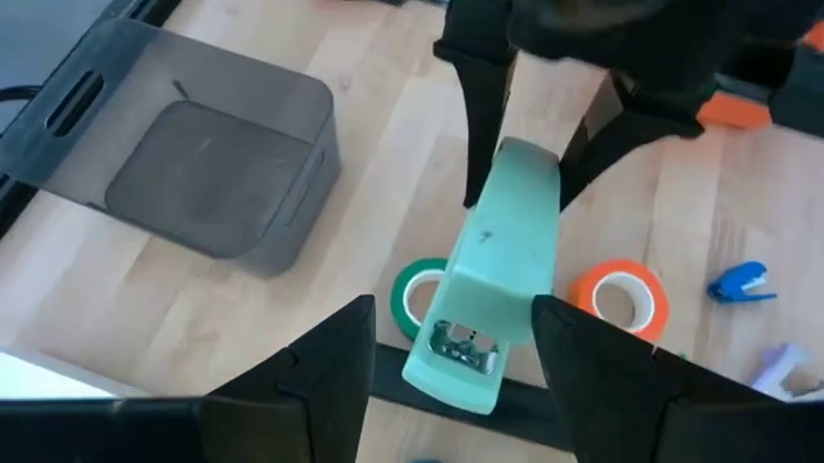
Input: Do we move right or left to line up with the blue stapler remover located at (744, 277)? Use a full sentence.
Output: To bring the tool in line with the blue stapler remover located at (744, 277), nudge it right.
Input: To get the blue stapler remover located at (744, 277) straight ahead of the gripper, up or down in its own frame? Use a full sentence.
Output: In the gripper's own frame, the vertical direction toward the blue stapler remover located at (744, 277) is down.
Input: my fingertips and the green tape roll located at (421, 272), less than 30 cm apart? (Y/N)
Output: Y.
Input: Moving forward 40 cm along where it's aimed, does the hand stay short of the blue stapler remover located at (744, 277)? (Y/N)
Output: N.
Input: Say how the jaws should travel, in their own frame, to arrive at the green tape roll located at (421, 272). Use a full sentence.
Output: In the end effector's own frame, reaching the green tape roll located at (421, 272) takes a move of 0.6 cm left, 6.9 cm down and 17.1 cm forward.
